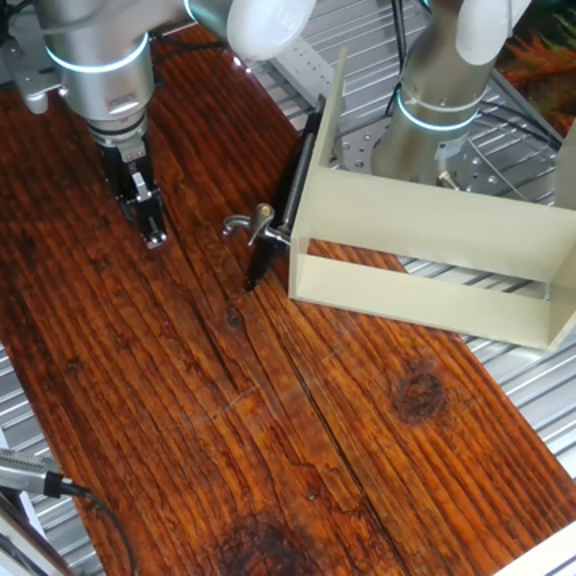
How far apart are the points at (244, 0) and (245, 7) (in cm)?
0.5
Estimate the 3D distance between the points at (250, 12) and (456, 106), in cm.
52.5
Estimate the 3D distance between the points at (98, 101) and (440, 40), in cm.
49.2
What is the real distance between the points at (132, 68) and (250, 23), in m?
0.147
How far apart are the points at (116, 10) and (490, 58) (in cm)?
56.8
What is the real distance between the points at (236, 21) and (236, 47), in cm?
3.0
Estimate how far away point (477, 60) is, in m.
0.995
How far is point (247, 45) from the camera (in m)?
0.660
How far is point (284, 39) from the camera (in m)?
0.681
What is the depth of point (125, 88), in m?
0.741
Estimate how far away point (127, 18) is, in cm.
67.9
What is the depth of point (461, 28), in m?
0.936
